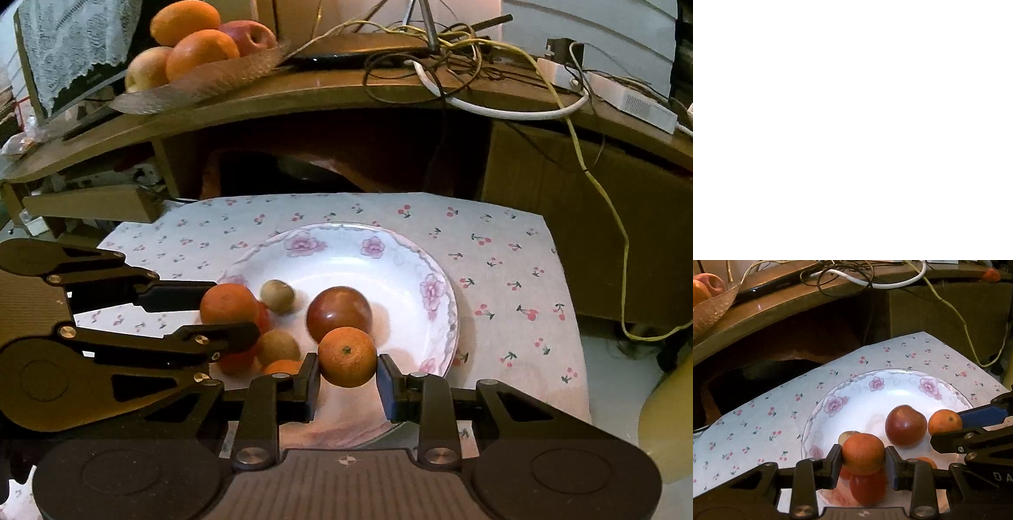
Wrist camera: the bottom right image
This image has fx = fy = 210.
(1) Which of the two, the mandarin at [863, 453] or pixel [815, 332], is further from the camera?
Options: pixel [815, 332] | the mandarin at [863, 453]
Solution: pixel [815, 332]
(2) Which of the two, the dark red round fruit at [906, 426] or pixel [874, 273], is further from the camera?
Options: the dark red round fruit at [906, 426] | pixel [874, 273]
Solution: pixel [874, 273]
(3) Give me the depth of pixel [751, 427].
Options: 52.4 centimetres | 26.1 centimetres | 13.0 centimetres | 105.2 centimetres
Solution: 26.1 centimetres
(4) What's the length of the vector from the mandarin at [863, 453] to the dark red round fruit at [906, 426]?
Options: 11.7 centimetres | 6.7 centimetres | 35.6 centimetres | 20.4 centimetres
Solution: 6.7 centimetres
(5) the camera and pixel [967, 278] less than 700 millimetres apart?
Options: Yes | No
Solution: Yes
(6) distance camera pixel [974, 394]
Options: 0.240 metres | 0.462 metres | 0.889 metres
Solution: 0.240 metres
